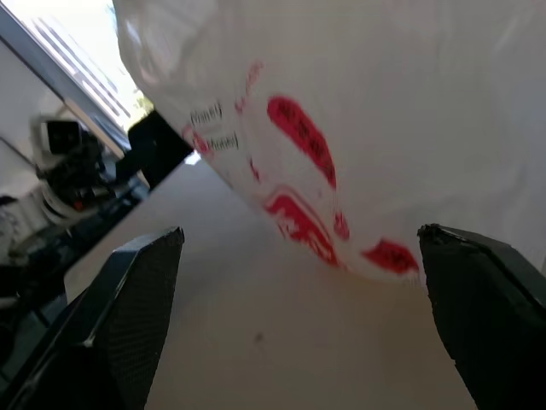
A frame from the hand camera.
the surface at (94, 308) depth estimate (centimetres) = 6.0
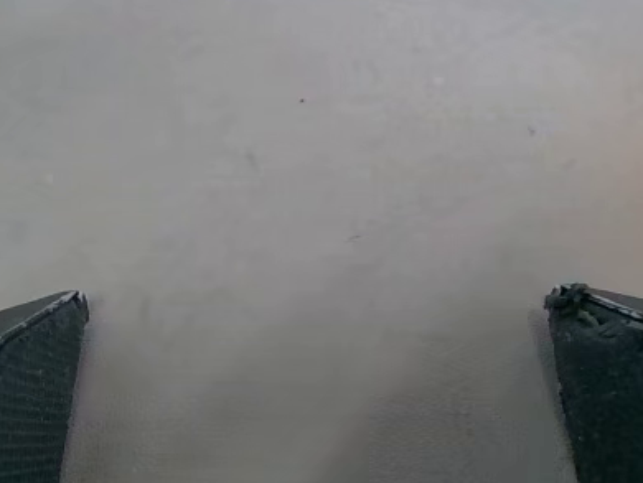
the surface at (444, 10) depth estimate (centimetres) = 16.1
